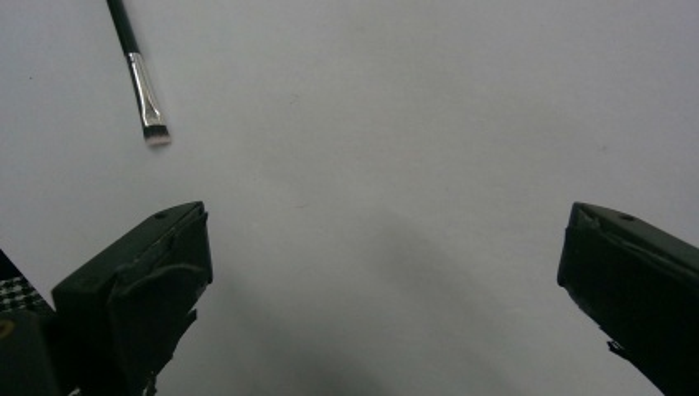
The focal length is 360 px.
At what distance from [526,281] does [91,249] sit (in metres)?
0.195

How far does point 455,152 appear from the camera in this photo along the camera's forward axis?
164 millimetres

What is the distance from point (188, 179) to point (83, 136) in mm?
59

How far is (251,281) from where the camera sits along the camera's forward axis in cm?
15.8

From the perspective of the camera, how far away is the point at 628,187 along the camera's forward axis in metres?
0.158

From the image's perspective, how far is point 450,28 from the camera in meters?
0.176

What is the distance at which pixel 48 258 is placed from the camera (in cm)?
16.3

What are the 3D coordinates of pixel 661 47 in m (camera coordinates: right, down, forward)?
(0.149, -0.072, 0.169)

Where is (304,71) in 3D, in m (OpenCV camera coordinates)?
(-0.022, -0.062, 0.175)

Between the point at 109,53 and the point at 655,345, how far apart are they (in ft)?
0.773

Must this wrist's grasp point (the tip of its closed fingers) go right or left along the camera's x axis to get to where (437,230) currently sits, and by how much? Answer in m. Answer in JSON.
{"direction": "right", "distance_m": 0.030}

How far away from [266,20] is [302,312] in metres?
0.144

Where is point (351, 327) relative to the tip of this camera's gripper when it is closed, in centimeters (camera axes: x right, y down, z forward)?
(-0.7, 4.9, 4.0)

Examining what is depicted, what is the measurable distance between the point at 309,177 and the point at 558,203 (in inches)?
4.41

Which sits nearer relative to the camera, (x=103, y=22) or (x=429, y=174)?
(x=429, y=174)

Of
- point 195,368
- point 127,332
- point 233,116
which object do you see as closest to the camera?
point 127,332

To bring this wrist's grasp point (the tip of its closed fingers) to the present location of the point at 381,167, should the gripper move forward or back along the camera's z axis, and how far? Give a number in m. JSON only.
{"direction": "forward", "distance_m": 0.052}

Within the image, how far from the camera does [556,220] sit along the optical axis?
15.7cm

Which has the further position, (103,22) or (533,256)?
(103,22)

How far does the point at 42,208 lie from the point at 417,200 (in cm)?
17.6

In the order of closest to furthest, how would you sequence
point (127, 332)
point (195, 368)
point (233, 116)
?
point (127, 332)
point (195, 368)
point (233, 116)

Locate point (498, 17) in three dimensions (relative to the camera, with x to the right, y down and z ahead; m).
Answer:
(0.074, -0.089, 0.176)

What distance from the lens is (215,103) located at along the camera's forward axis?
0.174 meters

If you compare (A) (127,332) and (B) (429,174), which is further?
(B) (429,174)

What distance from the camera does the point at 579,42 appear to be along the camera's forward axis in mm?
172

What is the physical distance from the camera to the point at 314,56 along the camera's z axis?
17.7 centimetres

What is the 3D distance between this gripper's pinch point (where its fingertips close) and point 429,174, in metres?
0.060
